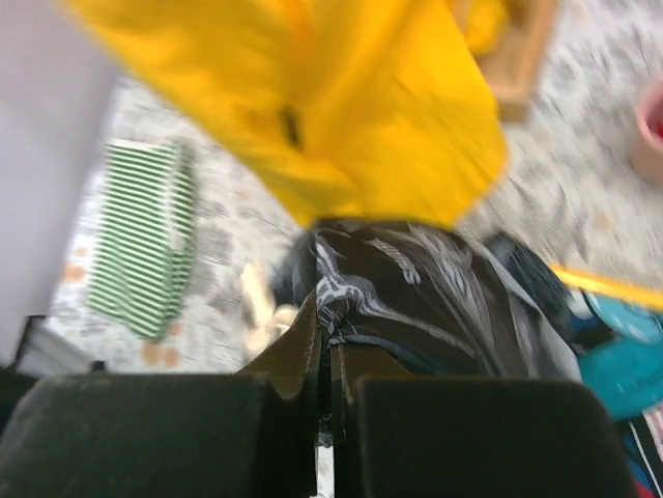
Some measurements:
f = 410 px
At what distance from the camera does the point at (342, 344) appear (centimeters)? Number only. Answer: 9.8
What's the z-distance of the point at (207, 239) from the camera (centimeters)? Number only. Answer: 55.6
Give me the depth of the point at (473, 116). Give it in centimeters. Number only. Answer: 37.2
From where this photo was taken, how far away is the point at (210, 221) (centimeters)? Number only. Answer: 55.8
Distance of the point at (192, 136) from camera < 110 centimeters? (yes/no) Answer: Yes
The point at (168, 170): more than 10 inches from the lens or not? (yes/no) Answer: Yes
